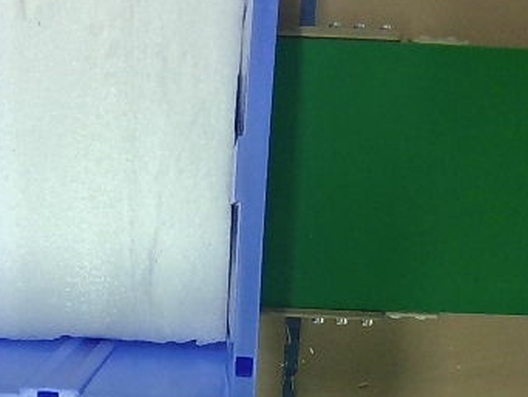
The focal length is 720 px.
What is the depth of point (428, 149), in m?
0.400
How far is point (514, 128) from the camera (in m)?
0.399
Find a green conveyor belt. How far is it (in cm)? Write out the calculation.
Pixel: (448, 179)
Opposite edges: (484, 312), (494, 50)
Size in the image = sqrt((494 - 484)**2 + (312 - 50)**2) = 262 px
Physical size ~ 14.5 cm
Depth = focal length * physical size / size in the image = 720 * 14.5 / 262 = 39.8 cm
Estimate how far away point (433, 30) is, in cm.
46.0
